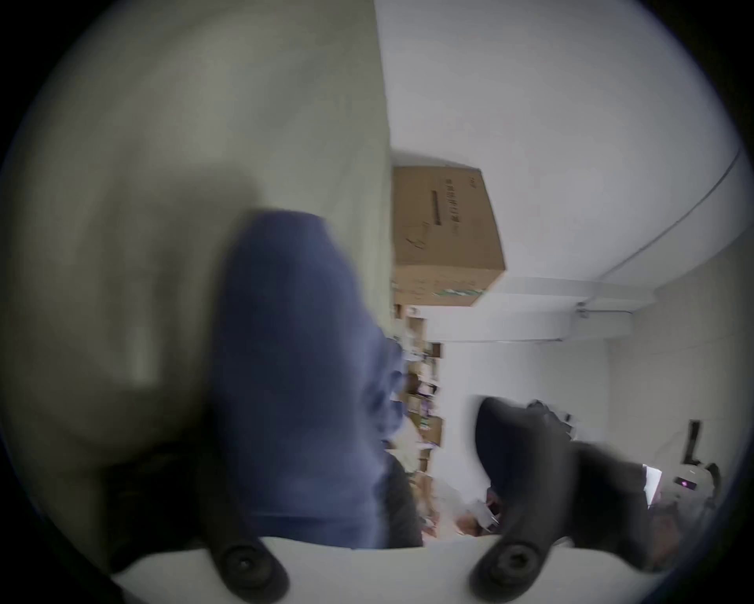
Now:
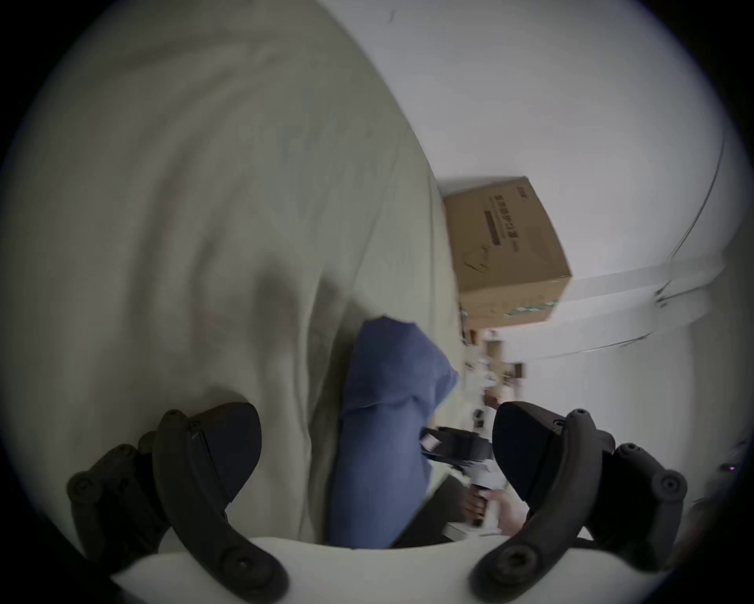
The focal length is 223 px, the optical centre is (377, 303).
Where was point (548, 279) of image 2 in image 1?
[483, 268]
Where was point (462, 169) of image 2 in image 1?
[420, 147]
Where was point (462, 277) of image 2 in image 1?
[398, 249]
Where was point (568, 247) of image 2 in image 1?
[504, 244]
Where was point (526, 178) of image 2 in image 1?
[479, 171]
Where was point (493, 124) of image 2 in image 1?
[466, 113]
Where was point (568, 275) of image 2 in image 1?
[503, 268]
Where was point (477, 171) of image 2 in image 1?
[434, 152]
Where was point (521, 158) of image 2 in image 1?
[482, 151]
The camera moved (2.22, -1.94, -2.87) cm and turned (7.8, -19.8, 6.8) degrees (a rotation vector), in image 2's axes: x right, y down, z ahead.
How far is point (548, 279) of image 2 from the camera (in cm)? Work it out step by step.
Same point in image 1: (483, 268)
Lens distortion: too large to triangulate
Estimated depth ≈ 70.2 cm
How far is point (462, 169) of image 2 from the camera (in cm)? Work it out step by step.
Same point in image 1: (420, 147)
Lens distortion: too large to triangulate
Estimated depth ≈ 93.3 cm
